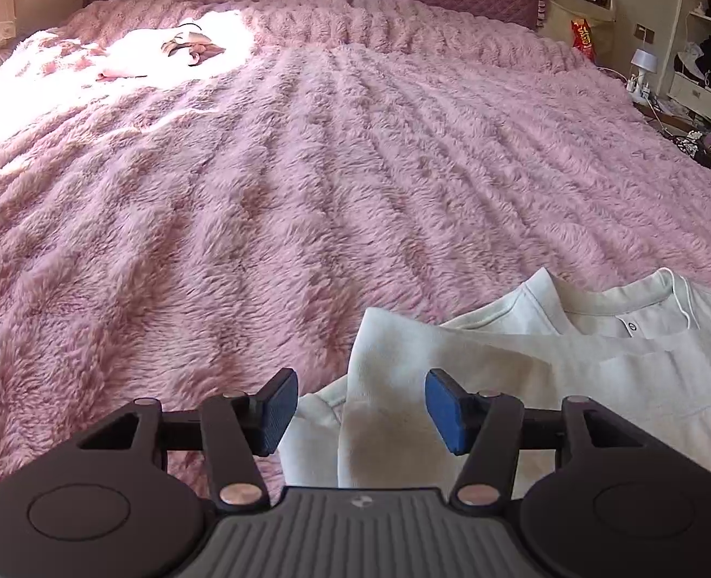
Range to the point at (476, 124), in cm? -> 58.3 centimeters
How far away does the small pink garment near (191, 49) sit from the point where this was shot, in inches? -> 32.8 inches
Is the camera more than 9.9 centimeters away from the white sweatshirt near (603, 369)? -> yes
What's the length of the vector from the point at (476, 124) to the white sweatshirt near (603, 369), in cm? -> 47.6 centimeters
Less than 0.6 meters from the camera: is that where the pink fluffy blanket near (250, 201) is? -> yes
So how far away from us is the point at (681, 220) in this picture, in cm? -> 42.5 centimeters
